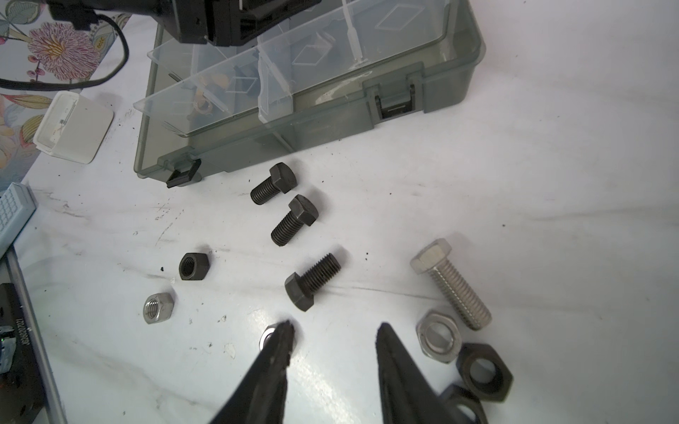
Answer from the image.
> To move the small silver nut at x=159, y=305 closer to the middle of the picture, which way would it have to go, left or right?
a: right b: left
a
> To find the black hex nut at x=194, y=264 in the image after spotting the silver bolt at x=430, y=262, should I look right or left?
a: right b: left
b
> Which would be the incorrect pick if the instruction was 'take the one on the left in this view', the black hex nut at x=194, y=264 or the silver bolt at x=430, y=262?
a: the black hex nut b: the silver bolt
b
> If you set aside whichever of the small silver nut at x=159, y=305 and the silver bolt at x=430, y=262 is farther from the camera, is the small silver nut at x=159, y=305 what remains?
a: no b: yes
a
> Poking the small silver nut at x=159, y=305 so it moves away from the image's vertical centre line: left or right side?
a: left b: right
b
